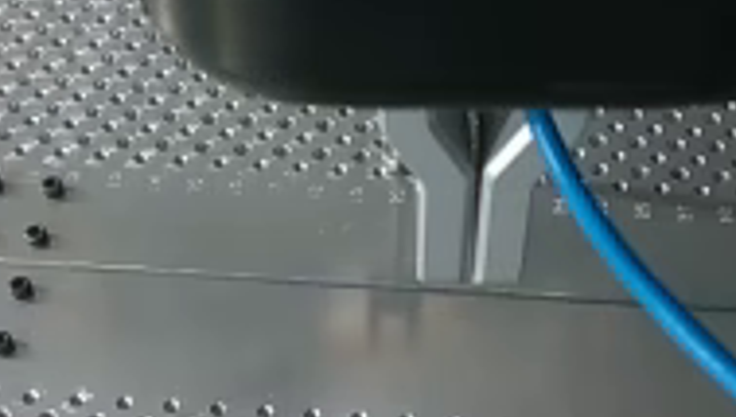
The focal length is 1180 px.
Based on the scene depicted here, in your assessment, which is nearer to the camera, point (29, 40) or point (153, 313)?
point (153, 313)

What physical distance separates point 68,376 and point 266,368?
8.5 centimetres

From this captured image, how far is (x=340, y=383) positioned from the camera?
510 millimetres

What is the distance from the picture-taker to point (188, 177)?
58.4 cm

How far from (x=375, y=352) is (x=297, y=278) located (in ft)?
0.176

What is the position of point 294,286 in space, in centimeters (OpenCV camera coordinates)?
(-3.4, 3.6, 54.3)

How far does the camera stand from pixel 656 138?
604 mm

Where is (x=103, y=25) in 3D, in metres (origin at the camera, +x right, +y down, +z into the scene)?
(-0.146, -0.101, 0.655)

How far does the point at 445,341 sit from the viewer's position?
524 millimetres

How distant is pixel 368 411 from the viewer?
50.1 centimetres

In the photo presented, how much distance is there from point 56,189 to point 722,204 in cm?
32.4

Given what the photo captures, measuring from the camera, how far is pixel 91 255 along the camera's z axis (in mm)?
553

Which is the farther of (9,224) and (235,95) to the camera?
(235,95)

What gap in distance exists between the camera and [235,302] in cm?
53.7

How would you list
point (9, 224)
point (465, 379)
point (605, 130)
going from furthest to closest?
point (605, 130) > point (9, 224) > point (465, 379)

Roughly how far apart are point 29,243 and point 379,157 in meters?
0.174

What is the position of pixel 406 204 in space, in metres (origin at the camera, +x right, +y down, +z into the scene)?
(0.019, -0.002, 0.575)

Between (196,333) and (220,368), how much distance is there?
2.2 cm

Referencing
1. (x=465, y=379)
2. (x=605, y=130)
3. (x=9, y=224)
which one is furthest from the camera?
(x=605, y=130)

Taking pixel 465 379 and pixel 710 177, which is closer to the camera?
pixel 465 379

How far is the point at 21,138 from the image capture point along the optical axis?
599mm

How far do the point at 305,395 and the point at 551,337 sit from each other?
0.112m

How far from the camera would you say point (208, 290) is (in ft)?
1.772
